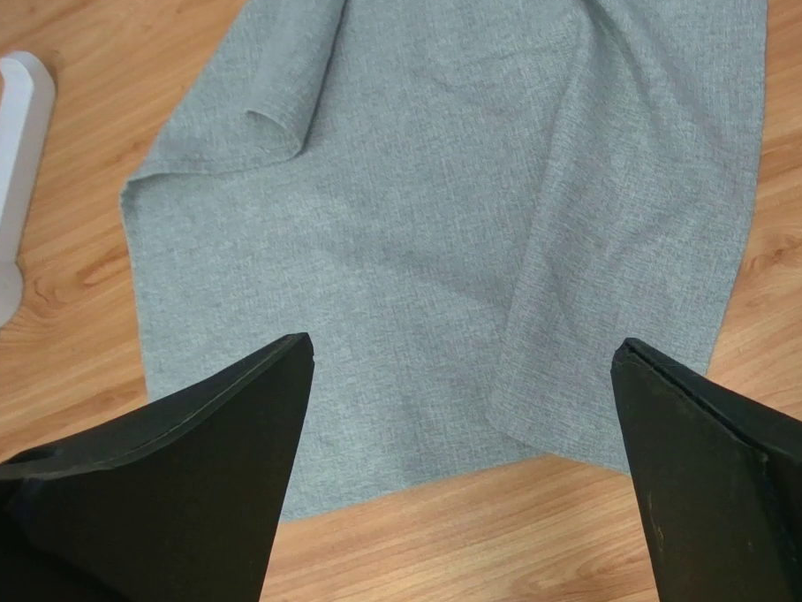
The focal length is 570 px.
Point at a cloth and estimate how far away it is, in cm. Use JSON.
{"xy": [442, 183], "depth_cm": 36.0}
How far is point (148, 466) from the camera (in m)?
0.074
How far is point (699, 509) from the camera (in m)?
0.093
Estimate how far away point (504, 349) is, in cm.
33.6
